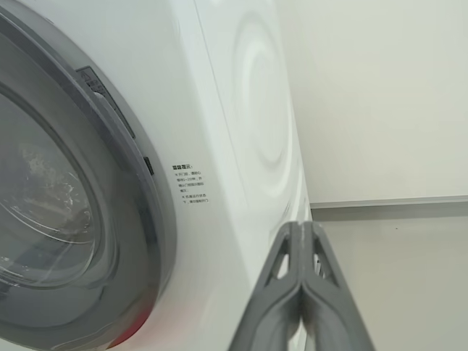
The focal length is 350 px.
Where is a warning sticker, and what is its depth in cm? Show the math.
Position in the image: (188, 177)
Edge pixels: (186, 164), (194, 204)
Size in pixels = √((194 − 186)² + (204 − 164)²) = 41 px
Real size ≈ 4.0 cm
Depth = focal length × real size ÷ size in pixels = 350 × 4.0 ÷ 41 = 34.1 cm
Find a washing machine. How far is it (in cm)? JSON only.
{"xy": [63, 164], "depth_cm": 37.1}
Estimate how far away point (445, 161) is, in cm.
81.1
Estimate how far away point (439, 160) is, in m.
0.81
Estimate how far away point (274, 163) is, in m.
0.50
